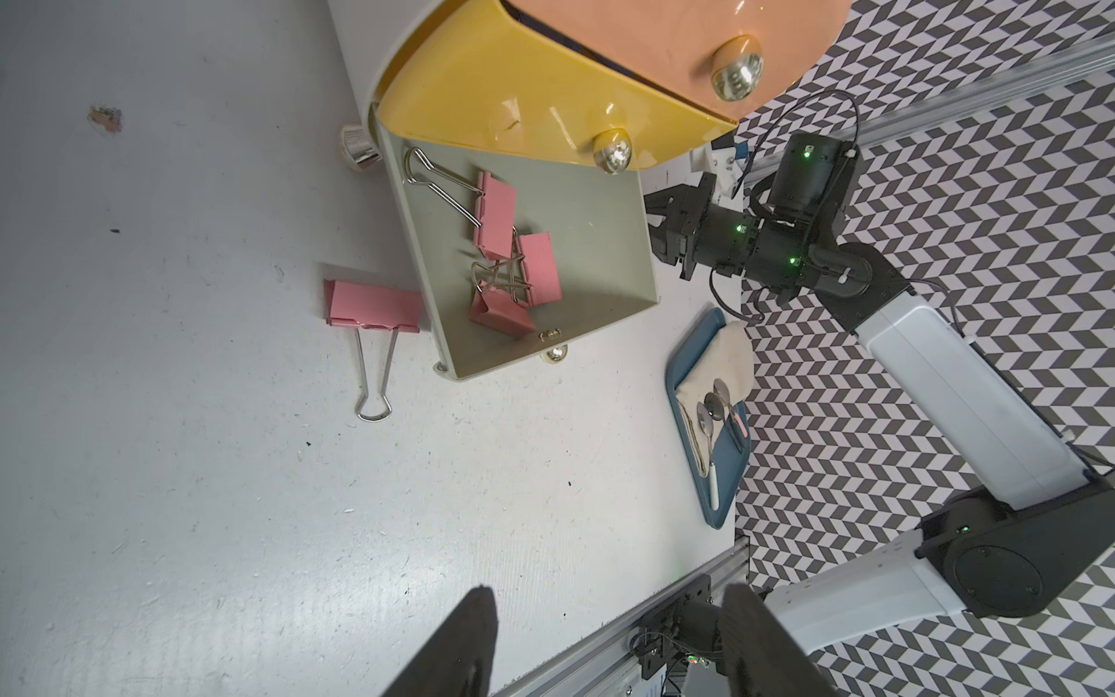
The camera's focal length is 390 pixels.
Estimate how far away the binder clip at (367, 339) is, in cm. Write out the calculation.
Actual size ≈ 7.8 cm
Endpoints: (357, 415), (375, 286)
Size in the image = √((375 − 357)² + (415 − 286)²) = 130 px
Distance from the camera = focal length × actual size ÷ size in the image = 390 × 7.8 ÷ 130 = 23.4 cm
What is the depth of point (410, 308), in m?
0.26
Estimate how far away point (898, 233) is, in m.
0.69
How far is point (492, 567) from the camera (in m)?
0.33
